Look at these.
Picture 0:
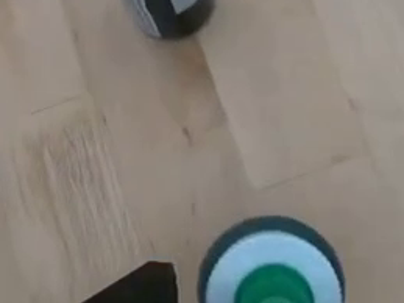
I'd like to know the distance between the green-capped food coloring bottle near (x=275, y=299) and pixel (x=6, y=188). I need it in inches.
approximately 5.8 inches
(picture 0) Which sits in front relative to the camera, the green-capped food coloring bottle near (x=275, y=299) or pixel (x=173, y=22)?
the green-capped food coloring bottle near (x=275, y=299)
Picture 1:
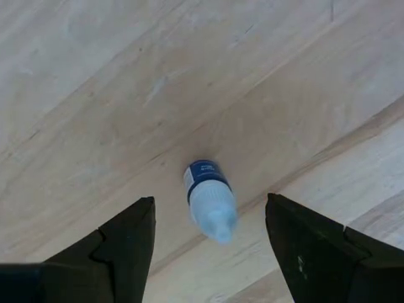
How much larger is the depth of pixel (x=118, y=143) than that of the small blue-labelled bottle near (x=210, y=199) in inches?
approximately 0.9 inches
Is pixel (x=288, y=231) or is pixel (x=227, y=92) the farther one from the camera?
pixel (x=227, y=92)
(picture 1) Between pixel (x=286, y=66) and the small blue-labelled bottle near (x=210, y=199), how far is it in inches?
approximately 2.7 inches
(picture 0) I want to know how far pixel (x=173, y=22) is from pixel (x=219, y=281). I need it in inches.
approximately 4.7 inches
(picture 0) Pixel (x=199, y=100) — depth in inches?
approximately 7.9 inches
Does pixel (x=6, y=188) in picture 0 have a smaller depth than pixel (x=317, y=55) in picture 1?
nope
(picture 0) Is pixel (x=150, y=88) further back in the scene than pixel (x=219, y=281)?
yep
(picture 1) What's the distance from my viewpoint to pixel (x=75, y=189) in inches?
approximately 5.0 inches
